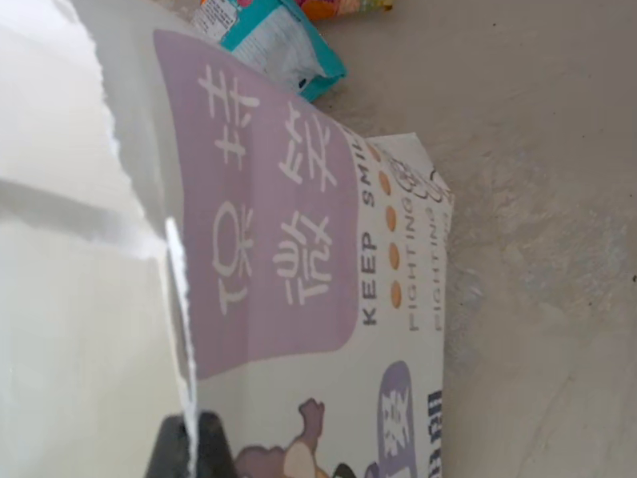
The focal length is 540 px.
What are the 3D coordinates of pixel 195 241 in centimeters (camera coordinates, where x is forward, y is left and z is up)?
(9.3, 2.2, -0.1)

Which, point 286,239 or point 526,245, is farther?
point 526,245

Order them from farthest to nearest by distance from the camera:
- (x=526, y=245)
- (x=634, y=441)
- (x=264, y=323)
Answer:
(x=526, y=245) > (x=634, y=441) > (x=264, y=323)

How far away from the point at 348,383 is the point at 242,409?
5.4 cm

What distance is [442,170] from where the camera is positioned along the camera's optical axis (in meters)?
0.370

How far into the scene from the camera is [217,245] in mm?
101

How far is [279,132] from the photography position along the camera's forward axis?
13.3cm

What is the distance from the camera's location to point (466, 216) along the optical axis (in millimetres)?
362

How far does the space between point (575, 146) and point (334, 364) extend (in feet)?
0.867

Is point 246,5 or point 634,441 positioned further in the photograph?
point 246,5

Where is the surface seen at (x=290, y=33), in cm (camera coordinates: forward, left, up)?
(35.4, 1.9, 12.8)

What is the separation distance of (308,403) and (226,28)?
11.64 inches

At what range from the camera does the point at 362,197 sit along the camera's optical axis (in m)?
0.179

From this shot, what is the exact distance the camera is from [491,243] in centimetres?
35.6

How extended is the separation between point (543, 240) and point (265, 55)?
0.194 meters

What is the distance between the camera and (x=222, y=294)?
0.331ft

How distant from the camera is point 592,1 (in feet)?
1.211

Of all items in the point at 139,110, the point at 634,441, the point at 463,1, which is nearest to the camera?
the point at 139,110

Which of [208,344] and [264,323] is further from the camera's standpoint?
[264,323]

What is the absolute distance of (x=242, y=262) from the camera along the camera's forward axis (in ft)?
0.360

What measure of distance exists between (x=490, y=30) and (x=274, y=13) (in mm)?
143

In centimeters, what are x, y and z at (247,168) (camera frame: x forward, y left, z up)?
(11.6, 1.5, 1.4)

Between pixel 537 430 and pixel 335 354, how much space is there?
22.2 cm
